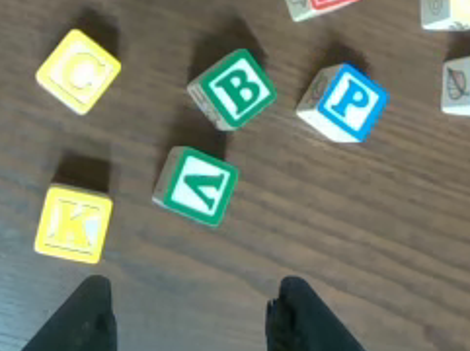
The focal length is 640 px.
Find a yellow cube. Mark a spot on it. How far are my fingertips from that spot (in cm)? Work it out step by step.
Where the fingertips would meet: pixel (182, 312), depth ≈ 9.5 cm
Yellow cube: pixel (77, 71), depth ≈ 29.6 cm
Ahead = object depth - fingertip depth = 29.6 - 9.5 = 20.1 cm
Right of the fingertips ≈ -5.1 cm
Down from the fingertips ≈ -4.2 cm
Straight-line distance = √(ahead² + right² + down²) = √(20.1² + (-5.1)² + (-4.2)²) = 21.2 cm
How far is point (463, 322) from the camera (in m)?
0.359
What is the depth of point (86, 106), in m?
0.297
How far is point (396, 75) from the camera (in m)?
0.363
